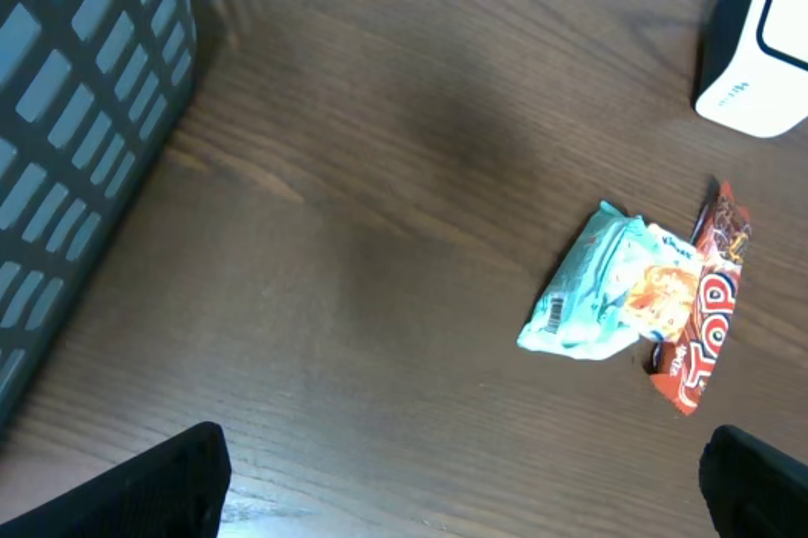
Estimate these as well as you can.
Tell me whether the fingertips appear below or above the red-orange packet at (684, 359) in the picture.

The fingertips appear below the red-orange packet at (684, 359) in the picture.

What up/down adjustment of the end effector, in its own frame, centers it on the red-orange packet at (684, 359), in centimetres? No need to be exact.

Move the gripper 13 cm down.

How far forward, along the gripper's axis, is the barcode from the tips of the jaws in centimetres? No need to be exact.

Around 22 cm to go.

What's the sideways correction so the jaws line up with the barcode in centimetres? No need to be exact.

6 cm to the right or so.

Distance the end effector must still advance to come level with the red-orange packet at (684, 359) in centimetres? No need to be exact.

The red-orange packet: 22 cm.

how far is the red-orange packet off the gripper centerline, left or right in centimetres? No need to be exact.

Estimate: 16 cm to the right.

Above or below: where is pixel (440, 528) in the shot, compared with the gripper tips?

In the shot, pixel (440, 528) is below the gripper tips.

